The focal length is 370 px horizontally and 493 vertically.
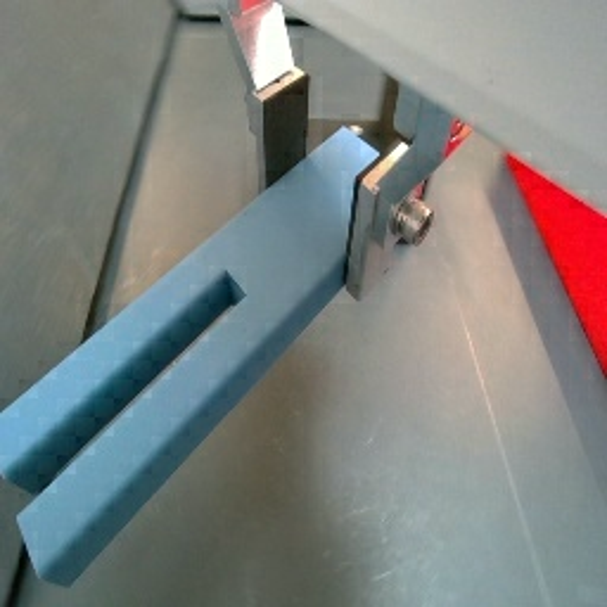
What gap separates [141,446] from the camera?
0.323ft

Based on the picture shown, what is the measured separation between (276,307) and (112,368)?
5.0 cm

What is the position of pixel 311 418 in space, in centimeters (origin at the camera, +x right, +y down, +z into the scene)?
(0.9, 4.9, 21.8)

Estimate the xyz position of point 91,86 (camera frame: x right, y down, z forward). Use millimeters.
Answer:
(-170, -136, 304)

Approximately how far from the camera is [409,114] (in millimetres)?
97

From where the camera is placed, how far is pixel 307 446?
209mm

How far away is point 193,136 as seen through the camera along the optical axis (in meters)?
0.345

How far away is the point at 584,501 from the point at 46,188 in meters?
0.352

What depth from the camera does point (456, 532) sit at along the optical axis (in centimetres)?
19.1

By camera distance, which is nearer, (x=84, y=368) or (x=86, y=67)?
(x=84, y=368)

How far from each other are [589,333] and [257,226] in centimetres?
24.6

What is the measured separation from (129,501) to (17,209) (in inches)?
7.66

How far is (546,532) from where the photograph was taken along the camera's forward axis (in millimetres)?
192

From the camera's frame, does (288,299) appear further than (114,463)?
Yes

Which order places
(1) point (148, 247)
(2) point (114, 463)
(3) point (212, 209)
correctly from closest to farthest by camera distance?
(2) point (114, 463)
(1) point (148, 247)
(3) point (212, 209)

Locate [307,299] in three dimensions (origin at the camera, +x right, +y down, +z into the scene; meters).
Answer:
(0.003, -0.001, 0.122)

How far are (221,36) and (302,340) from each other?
0.339m

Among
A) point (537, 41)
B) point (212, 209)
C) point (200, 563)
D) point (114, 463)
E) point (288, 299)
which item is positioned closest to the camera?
point (537, 41)

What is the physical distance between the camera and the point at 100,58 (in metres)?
0.324

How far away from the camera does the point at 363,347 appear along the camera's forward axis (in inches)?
9.54

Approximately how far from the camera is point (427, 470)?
205 millimetres

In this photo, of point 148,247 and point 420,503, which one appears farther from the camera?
point 148,247

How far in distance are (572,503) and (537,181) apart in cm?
19.5
